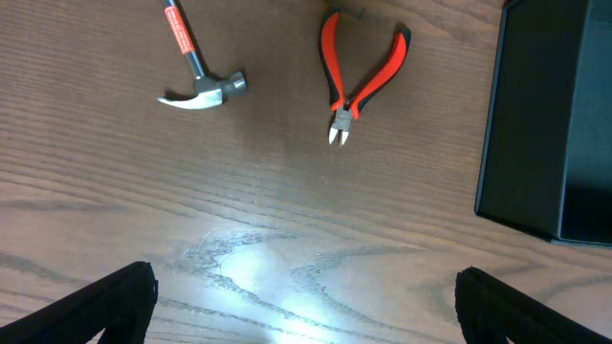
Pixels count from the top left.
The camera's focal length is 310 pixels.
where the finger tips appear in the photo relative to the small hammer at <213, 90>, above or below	below
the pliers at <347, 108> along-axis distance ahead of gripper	17.4 cm
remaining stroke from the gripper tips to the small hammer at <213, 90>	16.5 cm
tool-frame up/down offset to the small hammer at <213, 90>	2.5 cm up
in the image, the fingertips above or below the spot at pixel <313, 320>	above
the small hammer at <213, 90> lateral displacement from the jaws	7.1 cm left
